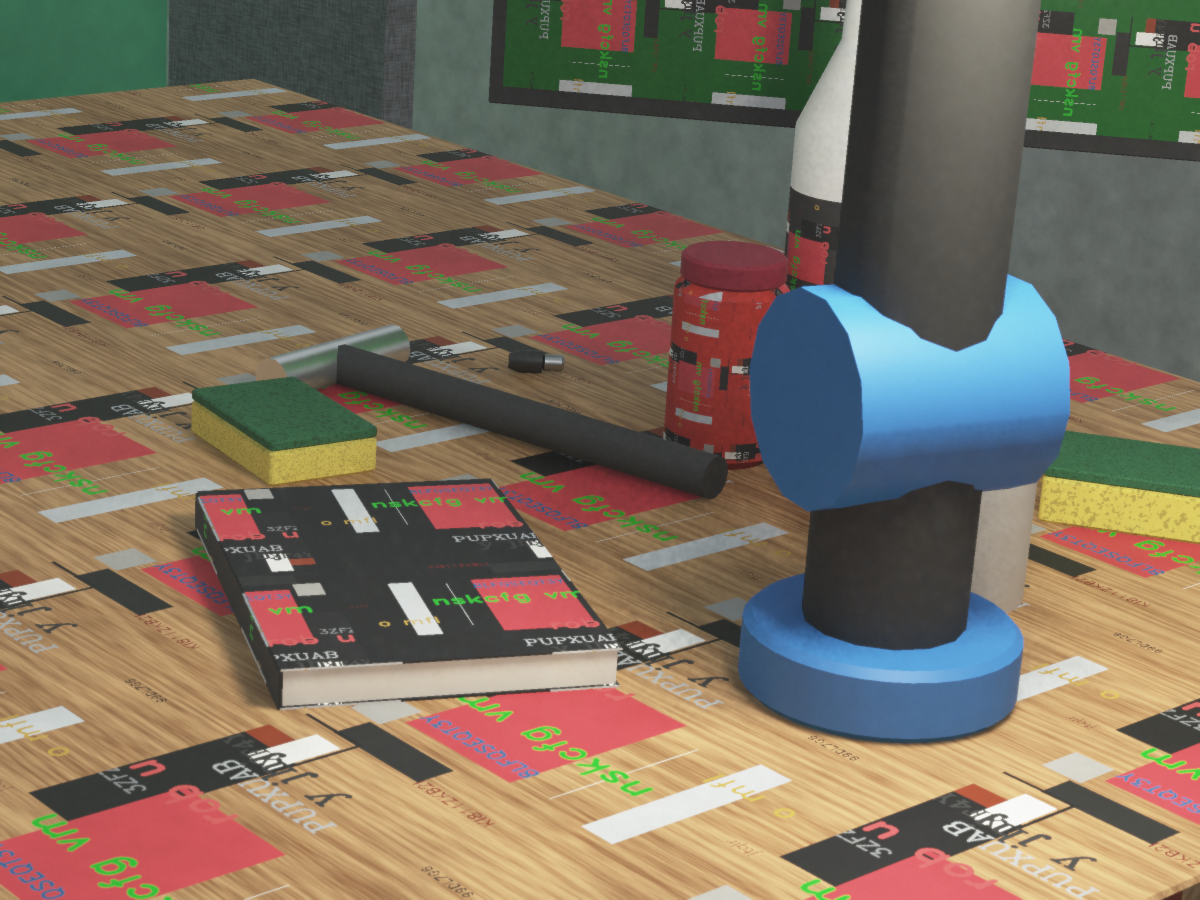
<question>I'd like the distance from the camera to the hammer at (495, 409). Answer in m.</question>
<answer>1.55</answer>
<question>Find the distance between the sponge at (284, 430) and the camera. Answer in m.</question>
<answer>1.46</answer>
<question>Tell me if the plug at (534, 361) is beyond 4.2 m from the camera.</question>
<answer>No.</answer>
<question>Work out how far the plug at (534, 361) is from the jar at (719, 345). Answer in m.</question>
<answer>0.21</answer>
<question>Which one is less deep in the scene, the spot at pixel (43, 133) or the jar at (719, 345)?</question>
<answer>jar at (719, 345)</answer>
